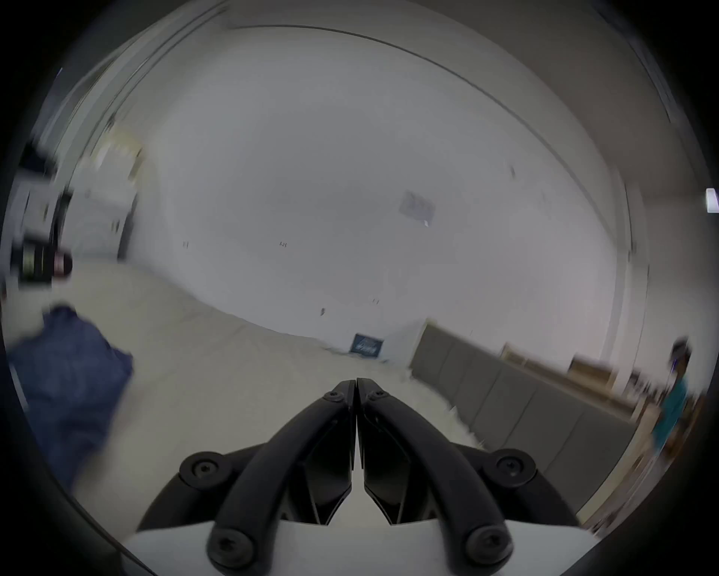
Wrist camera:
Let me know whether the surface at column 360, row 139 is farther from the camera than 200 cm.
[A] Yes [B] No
[B] No
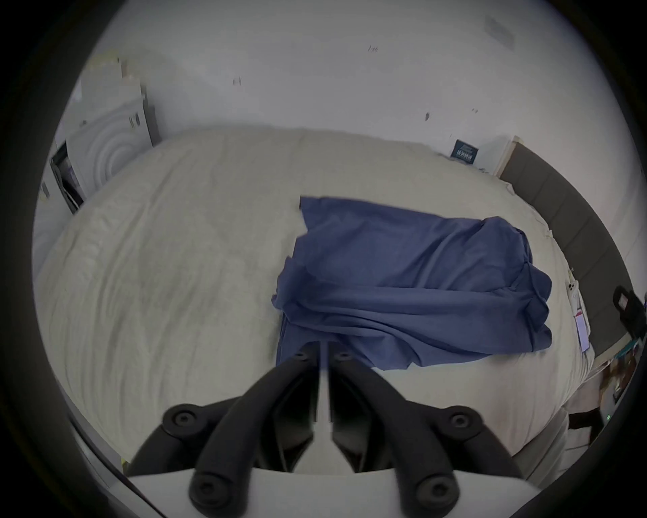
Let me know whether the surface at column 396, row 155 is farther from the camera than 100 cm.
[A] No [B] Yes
[A] No
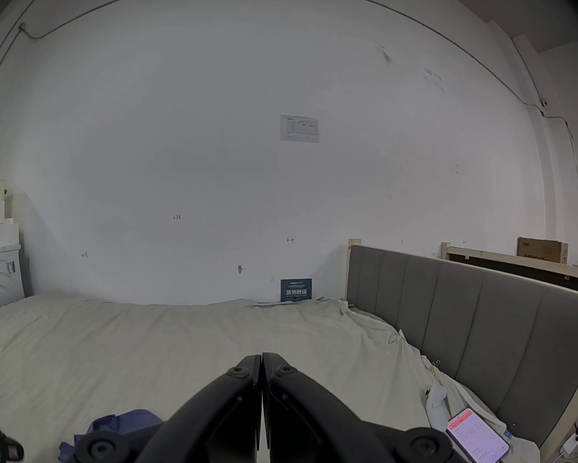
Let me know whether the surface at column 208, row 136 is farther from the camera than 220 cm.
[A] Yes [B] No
[B] No
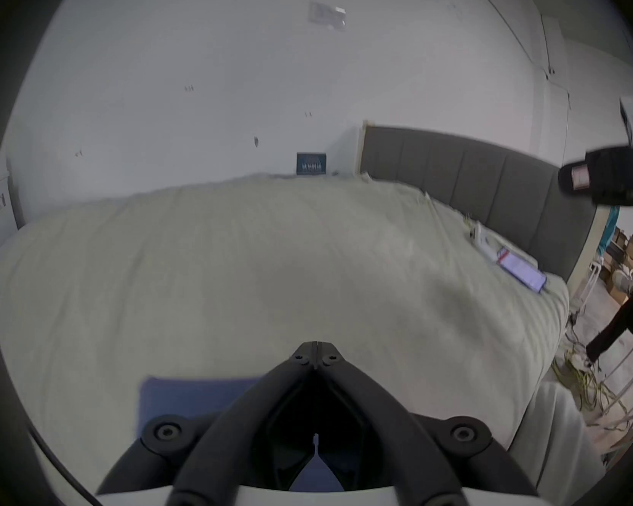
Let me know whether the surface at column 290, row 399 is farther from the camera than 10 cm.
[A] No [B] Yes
[A] No
